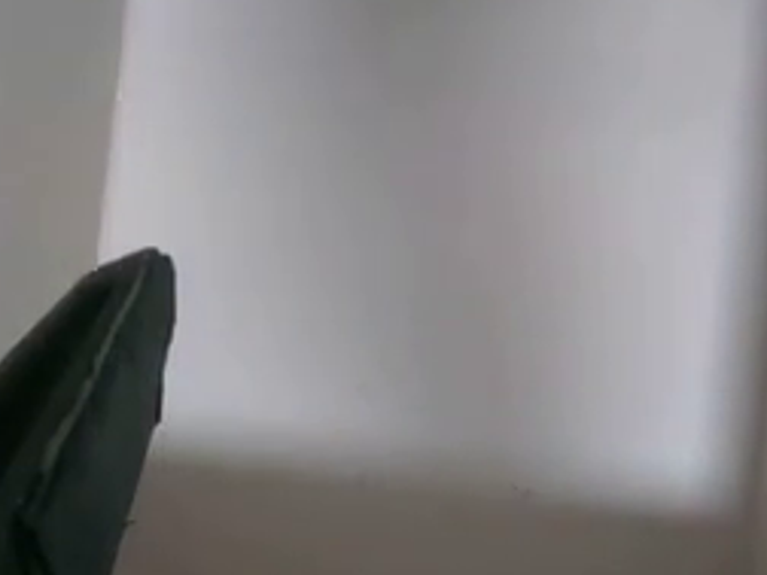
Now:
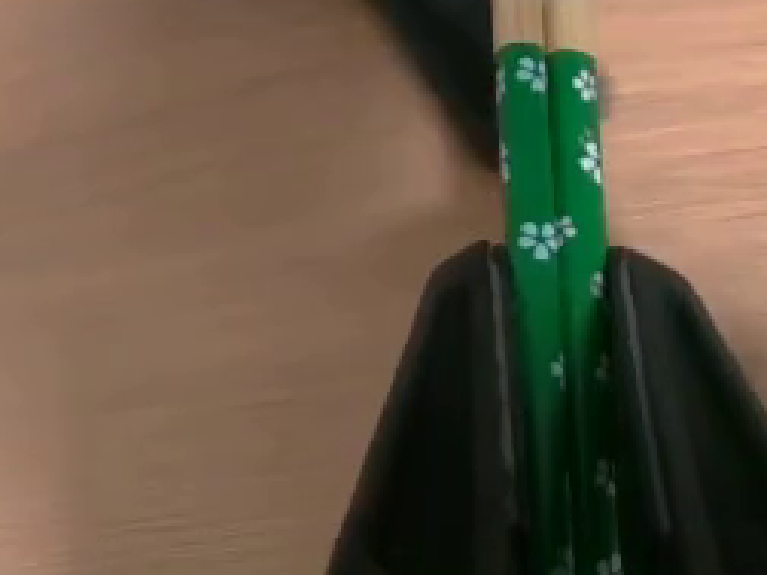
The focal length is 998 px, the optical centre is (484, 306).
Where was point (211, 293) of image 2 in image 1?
out of view
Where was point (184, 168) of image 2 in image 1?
out of view
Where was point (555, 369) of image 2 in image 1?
moved
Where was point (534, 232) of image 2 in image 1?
moved
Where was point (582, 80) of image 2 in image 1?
out of view
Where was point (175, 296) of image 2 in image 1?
out of view
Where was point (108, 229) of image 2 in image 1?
out of view
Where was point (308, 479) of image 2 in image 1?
out of view
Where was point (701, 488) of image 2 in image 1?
on the gripper
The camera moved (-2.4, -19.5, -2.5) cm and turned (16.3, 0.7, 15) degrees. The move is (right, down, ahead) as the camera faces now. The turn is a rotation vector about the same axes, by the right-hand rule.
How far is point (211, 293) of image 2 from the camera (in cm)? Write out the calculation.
In image 1: out of view, so can't triangulate
Depth by eye ≈ 17.2 cm
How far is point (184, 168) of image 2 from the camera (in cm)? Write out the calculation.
In image 1: out of view, so can't triangulate
Depth by eye ≈ 17.5 cm
